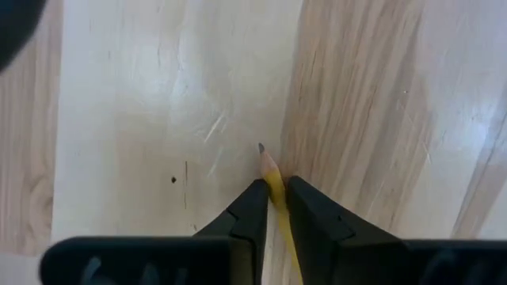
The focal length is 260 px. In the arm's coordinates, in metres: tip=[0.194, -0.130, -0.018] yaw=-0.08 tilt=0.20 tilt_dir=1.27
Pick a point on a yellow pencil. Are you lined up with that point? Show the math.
Yellow pencil: pixel (269, 171)
Going straight down, the gripper lands at: (279, 189)
Error right in the image ≈ -0.005 m
Error up in the image ≈ 0.010 m
Image right, in the arm's axes = (cos(yaw), sin(yaw)) = (cos(-0.08), sin(-0.08)) = (0.997, -0.080)
Image up, in the arm's axes = (-sin(yaw), cos(yaw)) = (0.080, 0.997)
Move = error right × image right + error up × image up = -0.005 × (0.997, -0.080) + 0.010 × (0.080, 0.997) = (-0.004, 0.010) m
New position = tip + move = (0.194, -0.130) + (-0.004, 0.010) = (0.190, -0.120) m
Length of the move = √((-0.004)² + 0.010²) = 0.011 m
Lined up (within 0.02 m)? 0.011 < 0.02, so yes
